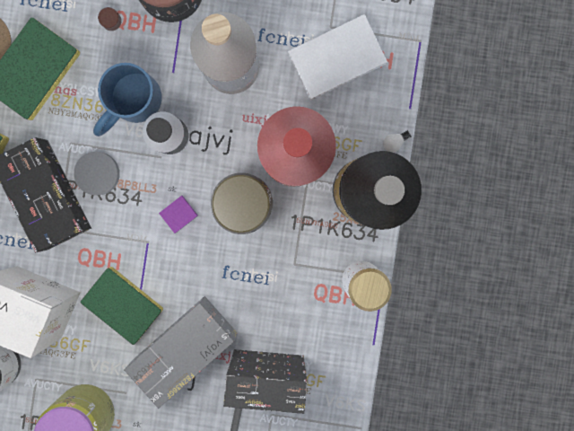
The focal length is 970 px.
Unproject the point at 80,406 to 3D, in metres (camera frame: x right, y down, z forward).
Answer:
(-0.255, 0.235, 1.200)

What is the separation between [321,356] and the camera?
1.321 m

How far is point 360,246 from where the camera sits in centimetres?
131.8

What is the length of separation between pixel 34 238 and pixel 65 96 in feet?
0.663

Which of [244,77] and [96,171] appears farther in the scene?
[96,171]

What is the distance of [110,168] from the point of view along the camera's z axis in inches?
50.94

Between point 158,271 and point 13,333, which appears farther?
point 158,271

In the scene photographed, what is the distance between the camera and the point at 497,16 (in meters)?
2.116

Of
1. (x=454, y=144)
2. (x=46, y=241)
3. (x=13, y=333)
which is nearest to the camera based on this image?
(x=13, y=333)

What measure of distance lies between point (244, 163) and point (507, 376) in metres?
1.070

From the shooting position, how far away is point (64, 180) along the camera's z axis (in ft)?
4.225

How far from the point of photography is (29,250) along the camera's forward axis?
1316 millimetres

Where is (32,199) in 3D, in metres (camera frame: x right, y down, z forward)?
(-0.326, -0.020, 1.245)

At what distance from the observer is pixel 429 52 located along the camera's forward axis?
6.945 ft

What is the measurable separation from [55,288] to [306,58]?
447 mm

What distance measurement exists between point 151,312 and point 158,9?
0.393m

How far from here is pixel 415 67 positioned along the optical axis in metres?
1.313
